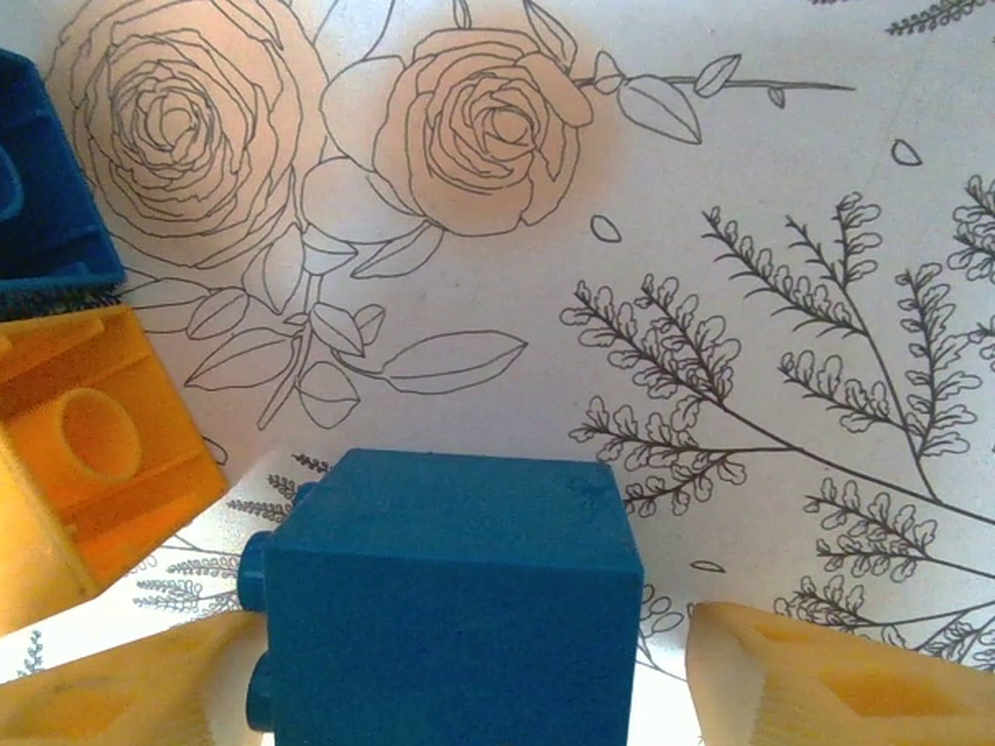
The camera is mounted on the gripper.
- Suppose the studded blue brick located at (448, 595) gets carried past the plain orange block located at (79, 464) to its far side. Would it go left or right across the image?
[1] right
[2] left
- [2]
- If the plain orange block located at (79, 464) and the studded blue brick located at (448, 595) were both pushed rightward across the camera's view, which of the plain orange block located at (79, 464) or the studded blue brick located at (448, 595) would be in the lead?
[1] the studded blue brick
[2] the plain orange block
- [1]
